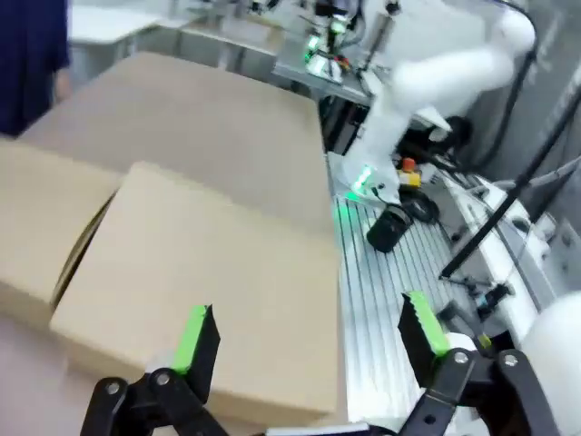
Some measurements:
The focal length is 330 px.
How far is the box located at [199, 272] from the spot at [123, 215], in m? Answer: About 0.091 m
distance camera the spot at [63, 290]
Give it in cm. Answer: About 23.2 cm
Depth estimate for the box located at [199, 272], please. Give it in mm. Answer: About 280 mm
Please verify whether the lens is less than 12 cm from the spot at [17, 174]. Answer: No
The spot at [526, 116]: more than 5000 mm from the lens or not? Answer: No
